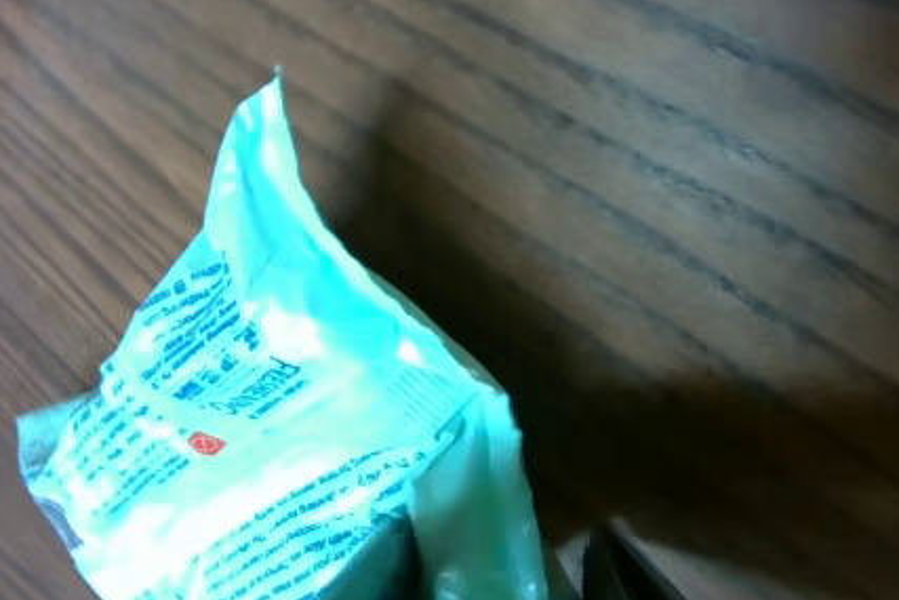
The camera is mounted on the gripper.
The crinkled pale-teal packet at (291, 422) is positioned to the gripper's left.
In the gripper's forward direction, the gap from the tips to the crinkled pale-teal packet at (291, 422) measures 7mm.
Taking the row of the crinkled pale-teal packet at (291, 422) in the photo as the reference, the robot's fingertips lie below it.
